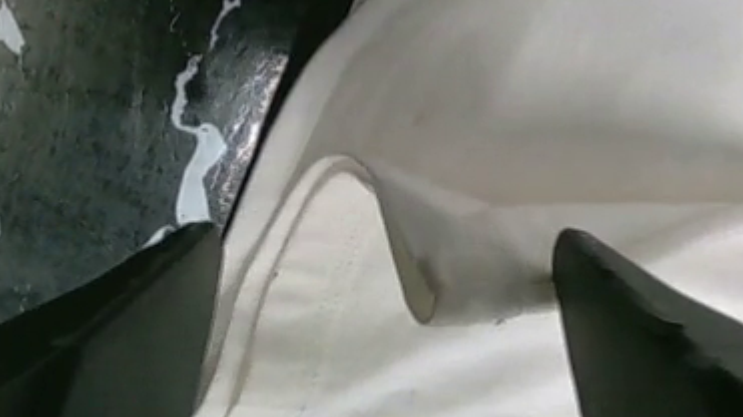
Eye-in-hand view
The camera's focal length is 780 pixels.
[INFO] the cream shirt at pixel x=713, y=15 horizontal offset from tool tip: right: 7.6 centimeters
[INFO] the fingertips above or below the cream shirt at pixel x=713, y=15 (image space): below
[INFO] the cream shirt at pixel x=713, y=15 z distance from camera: 18.2 centimeters
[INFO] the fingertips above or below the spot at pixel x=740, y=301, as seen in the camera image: above
